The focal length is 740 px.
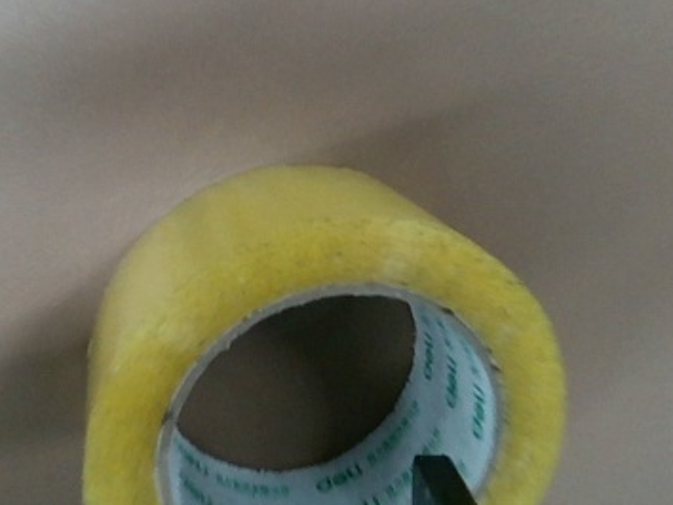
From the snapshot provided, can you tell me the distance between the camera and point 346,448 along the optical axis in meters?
0.23

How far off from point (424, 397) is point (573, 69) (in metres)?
0.10

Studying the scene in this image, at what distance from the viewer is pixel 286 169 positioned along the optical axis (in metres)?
0.19

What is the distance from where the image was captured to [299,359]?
21.2 centimetres

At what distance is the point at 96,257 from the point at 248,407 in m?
0.06

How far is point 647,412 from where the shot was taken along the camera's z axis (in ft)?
0.86

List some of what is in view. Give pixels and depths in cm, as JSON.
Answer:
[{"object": "tape", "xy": [324, 386], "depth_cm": 21.7}]

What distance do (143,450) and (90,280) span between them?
0.06 m

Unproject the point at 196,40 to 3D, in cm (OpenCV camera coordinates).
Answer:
(-3.6, -5.4, 18.2)

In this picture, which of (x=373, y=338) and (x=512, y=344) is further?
(x=373, y=338)

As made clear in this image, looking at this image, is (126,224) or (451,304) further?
(126,224)

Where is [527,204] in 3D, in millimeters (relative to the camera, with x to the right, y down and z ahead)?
(55, -15, 224)

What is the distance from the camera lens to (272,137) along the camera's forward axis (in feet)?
0.65

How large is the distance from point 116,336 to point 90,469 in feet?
0.09

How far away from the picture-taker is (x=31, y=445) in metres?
0.20

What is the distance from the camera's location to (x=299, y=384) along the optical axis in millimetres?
215

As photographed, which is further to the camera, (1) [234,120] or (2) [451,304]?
(1) [234,120]

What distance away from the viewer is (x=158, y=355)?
13.8 centimetres
